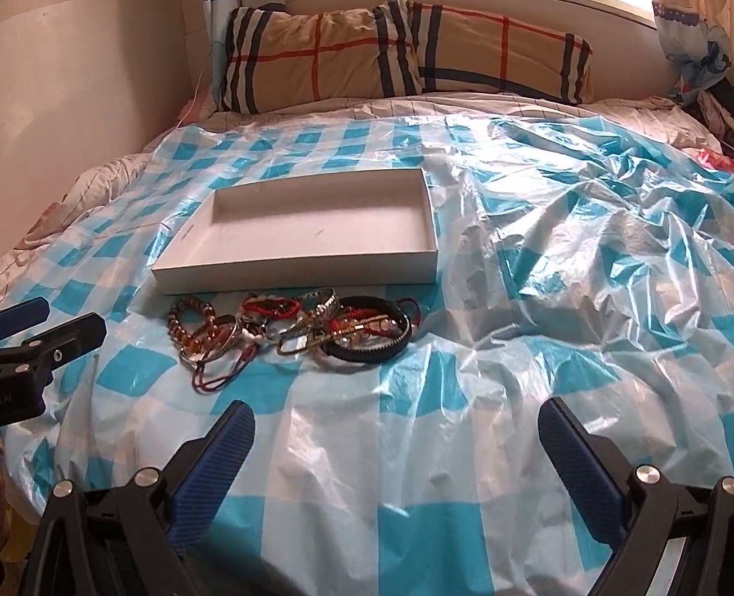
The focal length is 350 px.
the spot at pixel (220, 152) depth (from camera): 28.1in.
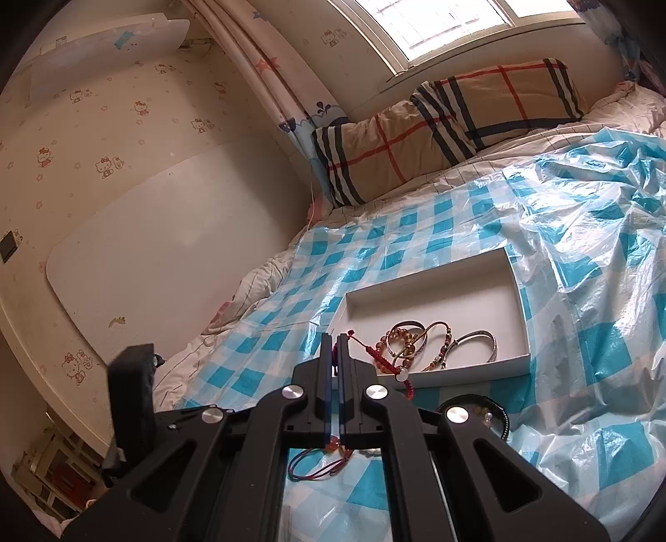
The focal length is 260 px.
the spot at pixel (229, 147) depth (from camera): 42.7in.
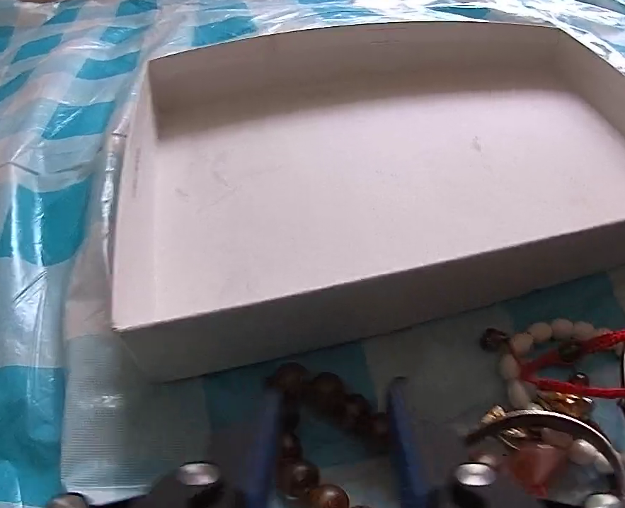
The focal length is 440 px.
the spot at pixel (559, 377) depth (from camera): 5.1in.
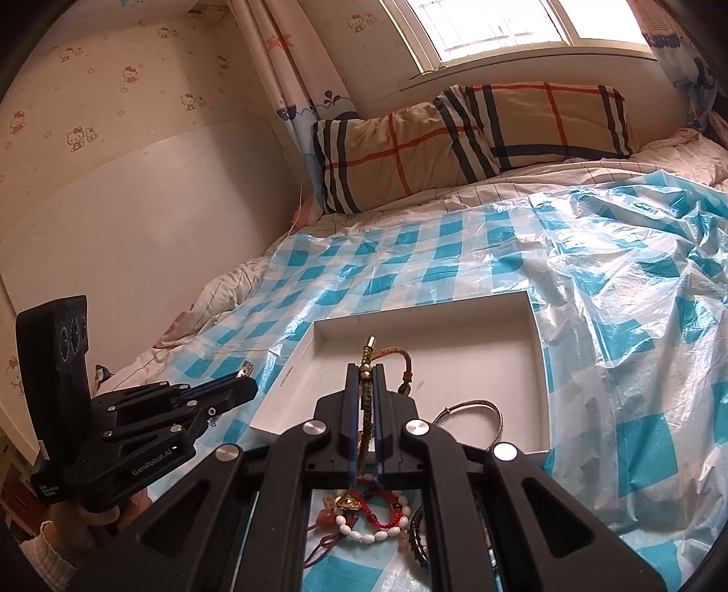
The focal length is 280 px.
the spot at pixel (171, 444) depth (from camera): 4.0in.
